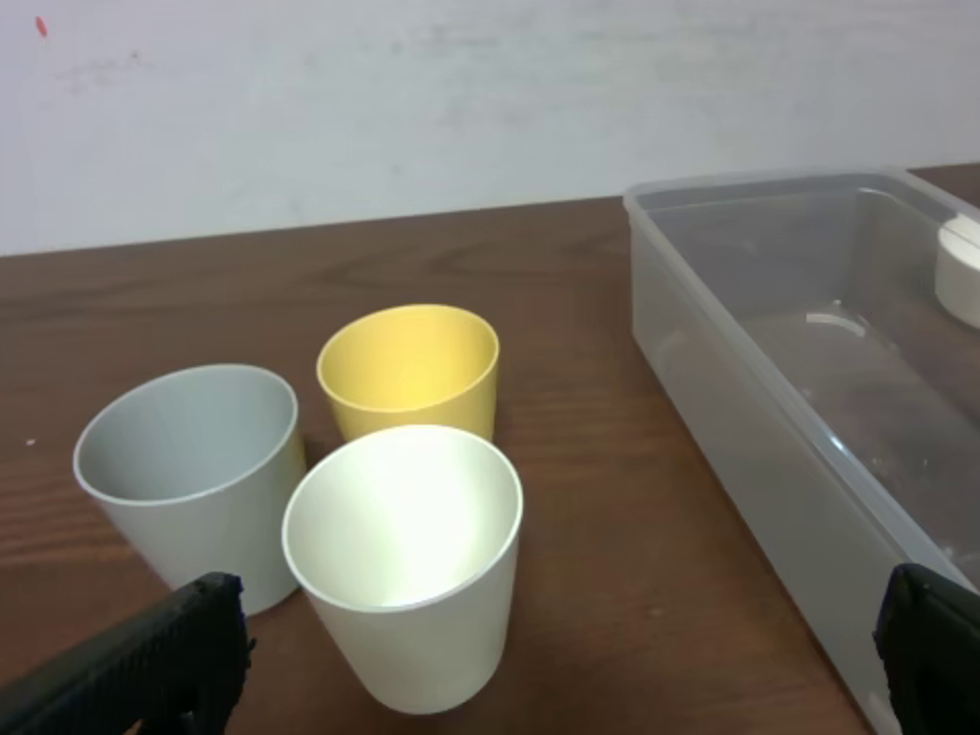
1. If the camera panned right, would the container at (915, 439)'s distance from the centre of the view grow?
no
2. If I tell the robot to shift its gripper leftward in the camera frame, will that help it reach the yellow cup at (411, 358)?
yes
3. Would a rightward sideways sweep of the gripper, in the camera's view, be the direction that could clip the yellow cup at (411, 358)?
no
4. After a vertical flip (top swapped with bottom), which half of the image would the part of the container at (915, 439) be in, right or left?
right
